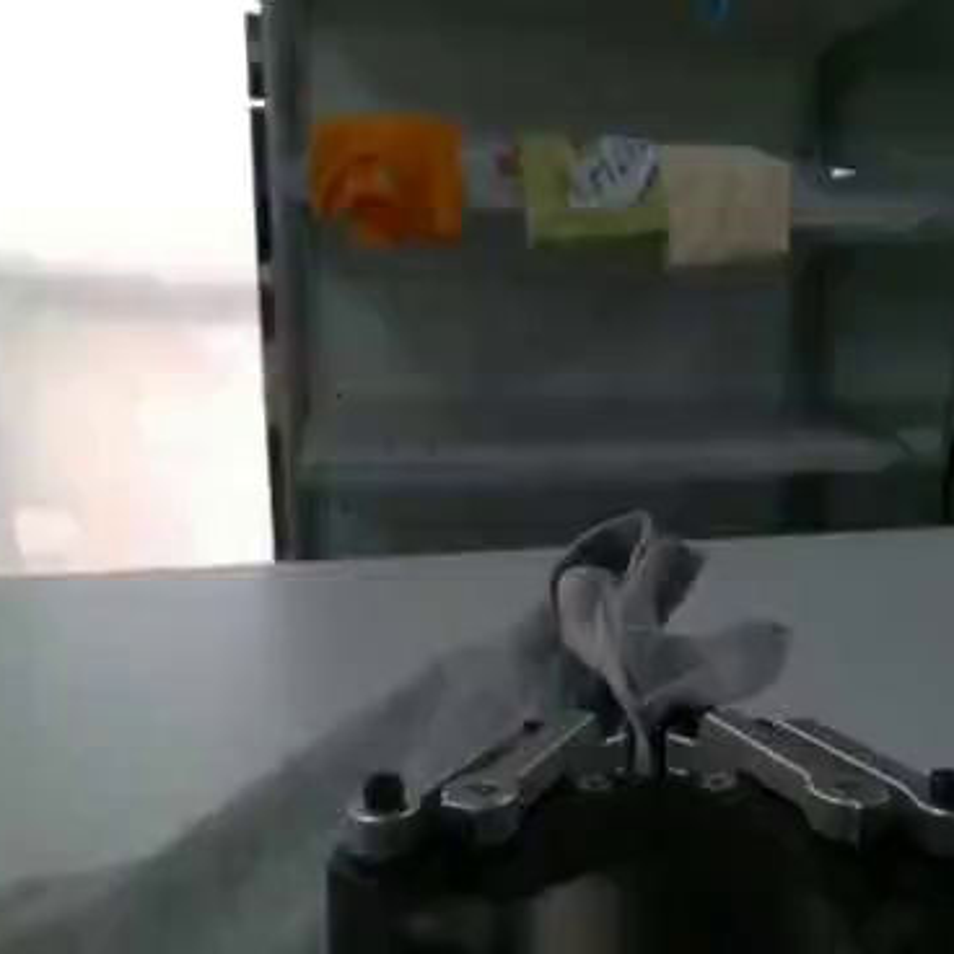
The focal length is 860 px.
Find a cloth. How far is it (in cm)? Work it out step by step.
Pixel: (387, 159)
Edge pixels: (312, 181), (462, 181)
Apparent size = 462 − 312 = 150 px
True size ≈ 18.0 cm
Distance = focal length × true size / apparent size = 860 × 18.0 / 150 = 103.2 cm
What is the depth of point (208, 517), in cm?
165.6
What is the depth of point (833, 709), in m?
0.43
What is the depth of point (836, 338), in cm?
156.9
